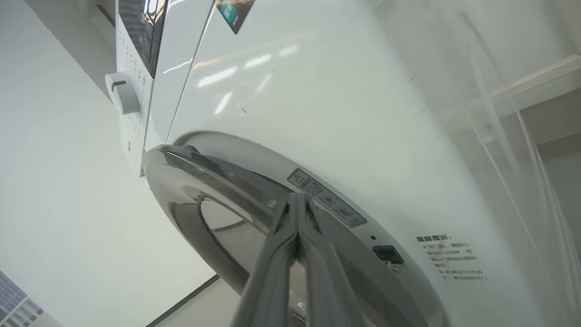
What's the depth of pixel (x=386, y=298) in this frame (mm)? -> ~105 millimeters
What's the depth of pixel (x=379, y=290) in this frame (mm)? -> ~106 millimeters
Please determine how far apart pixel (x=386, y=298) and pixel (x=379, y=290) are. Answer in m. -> ~0.005 meters
